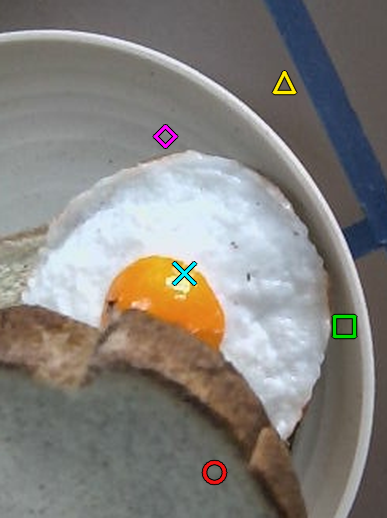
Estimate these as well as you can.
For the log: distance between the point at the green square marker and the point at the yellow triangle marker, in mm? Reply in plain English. Just about 76 mm.
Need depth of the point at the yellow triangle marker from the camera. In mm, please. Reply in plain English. It's about 226 mm away.
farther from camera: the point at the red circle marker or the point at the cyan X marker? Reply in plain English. The point at the cyan X marker lies farther out.
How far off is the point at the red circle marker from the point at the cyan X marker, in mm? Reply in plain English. It's about 73 mm.
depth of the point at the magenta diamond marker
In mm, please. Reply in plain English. Its depth is about 228 mm.
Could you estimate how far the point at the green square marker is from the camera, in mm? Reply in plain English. 204 mm.
